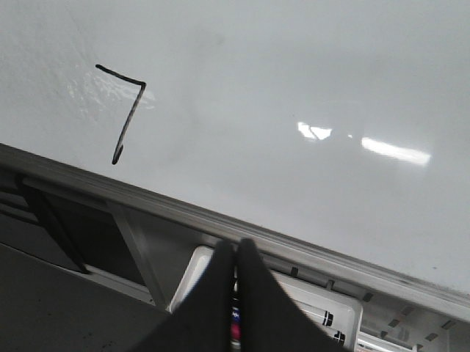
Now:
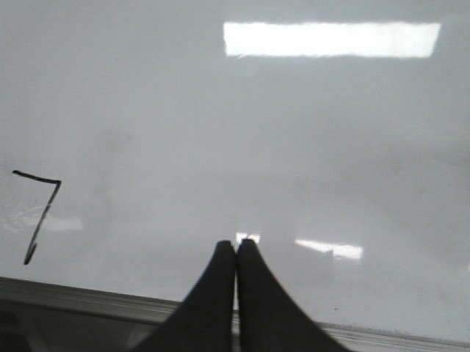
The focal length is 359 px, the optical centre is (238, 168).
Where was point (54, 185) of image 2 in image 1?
[139, 87]
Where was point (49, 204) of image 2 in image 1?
[135, 105]
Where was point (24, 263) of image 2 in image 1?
[112, 163]
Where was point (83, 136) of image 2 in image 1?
[169, 31]
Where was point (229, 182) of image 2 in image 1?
[334, 106]
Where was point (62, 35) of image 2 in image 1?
out of view
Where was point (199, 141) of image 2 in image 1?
[304, 49]
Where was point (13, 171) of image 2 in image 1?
[96, 66]
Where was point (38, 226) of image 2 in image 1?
[124, 127]
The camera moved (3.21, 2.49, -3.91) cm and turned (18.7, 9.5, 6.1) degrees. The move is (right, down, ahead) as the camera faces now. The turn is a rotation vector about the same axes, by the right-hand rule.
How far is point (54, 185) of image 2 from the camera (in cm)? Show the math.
Same point in image 1: (139, 87)
Lens distortion: small
With the camera's turn undone = (139, 87) rotated by (-18.7, -9.5, -6.1) degrees = (71, 219)
Disparity in y = 219 - 185 = 34 px
Pixels from centre = 219 - 168 = 51 px
Depth = (focal length * move down - pixels from centre * move ahead) / disparity = (359 * 2.49 - 51 * (-3.91)) / 34 = (893.91 - (-199.41)) / 34 = 1093.32 / 34 = 32.2 cm
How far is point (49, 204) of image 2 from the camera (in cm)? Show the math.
Same point in image 1: (135, 105)
Lens distortion: small
With the camera's turn undone = (135, 105) rotated by (-18.7, -9.5, -6.1) degrees = (66, 239)
Disparity in y = 239 - 204 = 35 px
Pixels from centre = 239 - 168 = 71 px
Depth = (focal length * move down - pixels from centre * move ahead) / disparity = (359 * 2.49 - 71 * (-3.91)) / 35 = (893.91 - (-277.61)) / 35 = 1171.52 / 35 = 33.5 cm
